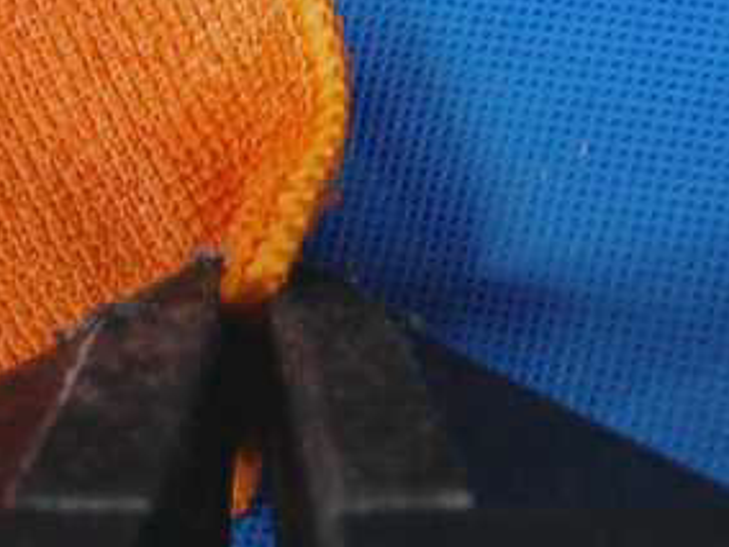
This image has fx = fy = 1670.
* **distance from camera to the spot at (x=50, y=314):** 17.2 cm
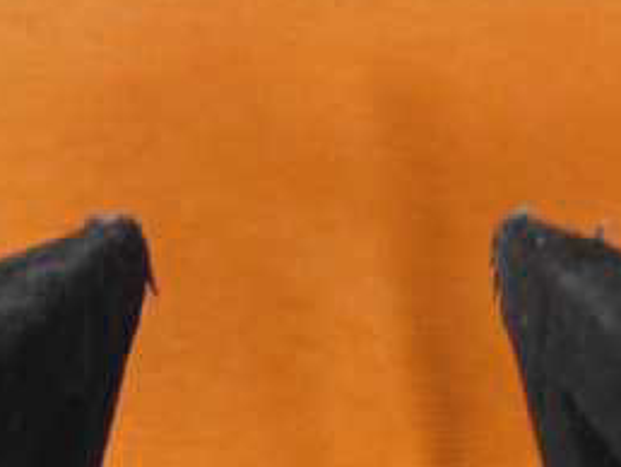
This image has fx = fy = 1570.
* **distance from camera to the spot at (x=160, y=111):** 33.8 cm
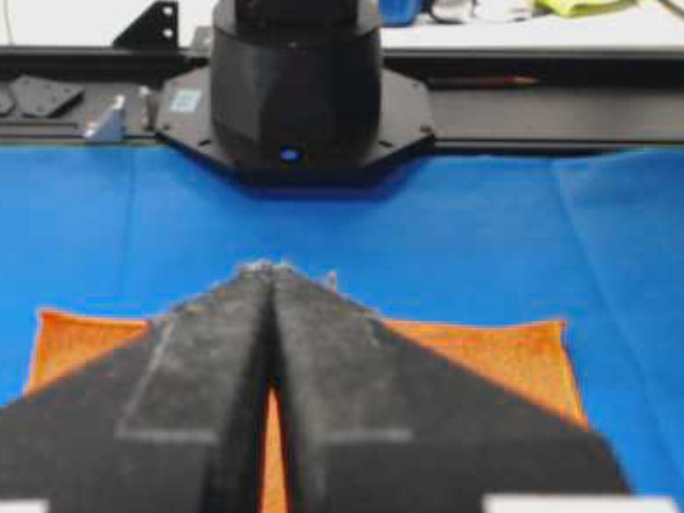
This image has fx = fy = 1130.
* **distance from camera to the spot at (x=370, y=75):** 73.0 cm
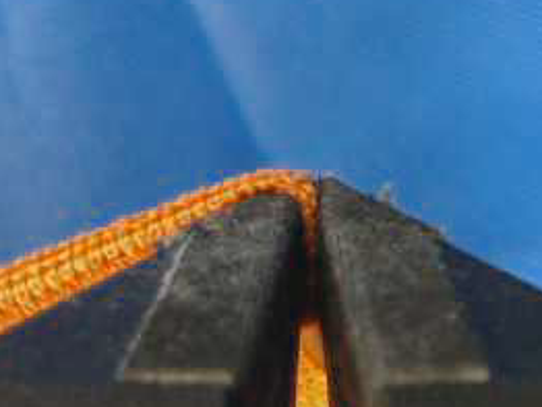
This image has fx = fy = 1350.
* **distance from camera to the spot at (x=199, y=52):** 25.2 cm
